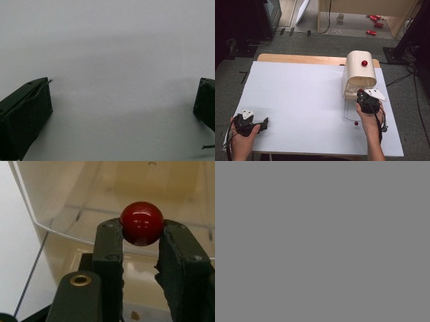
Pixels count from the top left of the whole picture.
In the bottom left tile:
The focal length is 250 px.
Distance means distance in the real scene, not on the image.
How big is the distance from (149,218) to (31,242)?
0.641 ft

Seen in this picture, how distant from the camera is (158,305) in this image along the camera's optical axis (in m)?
0.220

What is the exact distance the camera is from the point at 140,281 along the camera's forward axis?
0.735ft

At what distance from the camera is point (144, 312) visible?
0.219 metres

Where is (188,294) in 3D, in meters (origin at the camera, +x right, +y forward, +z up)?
(0.025, 0.077, -0.016)

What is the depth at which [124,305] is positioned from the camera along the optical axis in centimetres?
22.4

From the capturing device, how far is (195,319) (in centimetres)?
8.0

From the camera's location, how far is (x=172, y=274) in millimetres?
86

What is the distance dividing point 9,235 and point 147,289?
0.160 m

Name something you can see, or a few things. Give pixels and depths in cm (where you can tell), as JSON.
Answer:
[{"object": "red ball knob", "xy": [142, 222], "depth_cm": 10.4}, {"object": "clear plastic bin", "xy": [165, 173]}]

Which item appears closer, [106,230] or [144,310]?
[106,230]

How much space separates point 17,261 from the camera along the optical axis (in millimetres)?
259

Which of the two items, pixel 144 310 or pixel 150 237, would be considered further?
pixel 144 310

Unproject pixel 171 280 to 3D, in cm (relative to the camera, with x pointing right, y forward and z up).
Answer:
(2.2, 8.7, -1.3)

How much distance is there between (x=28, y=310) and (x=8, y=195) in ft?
0.533

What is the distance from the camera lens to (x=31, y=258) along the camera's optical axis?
26.0 cm

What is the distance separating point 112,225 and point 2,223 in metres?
0.220
